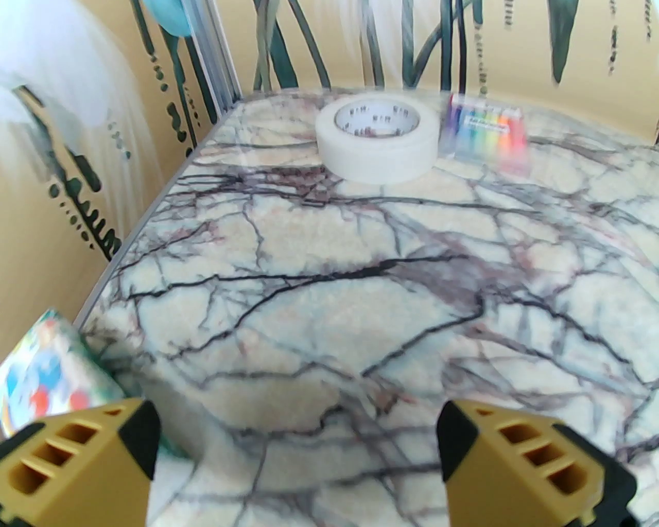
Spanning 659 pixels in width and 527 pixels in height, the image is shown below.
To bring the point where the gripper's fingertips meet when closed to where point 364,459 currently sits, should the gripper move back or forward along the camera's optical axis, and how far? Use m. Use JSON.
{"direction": "forward", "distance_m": 0.060}

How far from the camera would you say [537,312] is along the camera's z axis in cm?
18.1

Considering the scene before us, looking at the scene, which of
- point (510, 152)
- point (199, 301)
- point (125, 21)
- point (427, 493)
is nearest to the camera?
point (427, 493)

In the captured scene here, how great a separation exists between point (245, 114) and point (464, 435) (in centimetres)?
43.5

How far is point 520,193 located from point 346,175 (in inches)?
6.31

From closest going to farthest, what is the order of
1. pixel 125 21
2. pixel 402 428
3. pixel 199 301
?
pixel 402 428, pixel 199 301, pixel 125 21

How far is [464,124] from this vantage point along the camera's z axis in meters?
0.303

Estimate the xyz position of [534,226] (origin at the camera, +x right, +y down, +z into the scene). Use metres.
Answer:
(0.190, -0.022, 0.226)

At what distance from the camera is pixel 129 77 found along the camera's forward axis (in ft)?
1.101

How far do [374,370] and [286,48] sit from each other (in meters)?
0.458

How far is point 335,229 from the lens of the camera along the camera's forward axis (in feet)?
0.852

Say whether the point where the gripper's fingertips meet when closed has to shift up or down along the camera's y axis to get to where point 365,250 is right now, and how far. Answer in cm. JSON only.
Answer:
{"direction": "up", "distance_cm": 4.8}

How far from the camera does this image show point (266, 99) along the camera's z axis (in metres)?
0.446

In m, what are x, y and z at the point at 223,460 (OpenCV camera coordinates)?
(-0.042, 0.116, 0.162)

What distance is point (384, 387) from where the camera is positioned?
0.176m

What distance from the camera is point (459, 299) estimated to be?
7.95 inches

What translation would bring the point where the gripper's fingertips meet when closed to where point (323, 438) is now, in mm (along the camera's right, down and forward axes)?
(18, 53, 72)

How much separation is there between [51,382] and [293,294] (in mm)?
167

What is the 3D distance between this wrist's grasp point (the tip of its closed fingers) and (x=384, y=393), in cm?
10.3

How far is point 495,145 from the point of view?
0.281m

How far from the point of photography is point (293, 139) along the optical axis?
35.8 cm

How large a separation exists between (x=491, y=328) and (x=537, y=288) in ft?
0.169

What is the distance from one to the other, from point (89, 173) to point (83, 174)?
10 mm

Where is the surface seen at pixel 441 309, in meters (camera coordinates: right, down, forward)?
(0.089, 0.035, 0.200)

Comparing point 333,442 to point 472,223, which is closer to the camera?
point 333,442

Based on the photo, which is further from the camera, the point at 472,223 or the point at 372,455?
the point at 472,223

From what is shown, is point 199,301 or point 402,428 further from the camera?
point 199,301
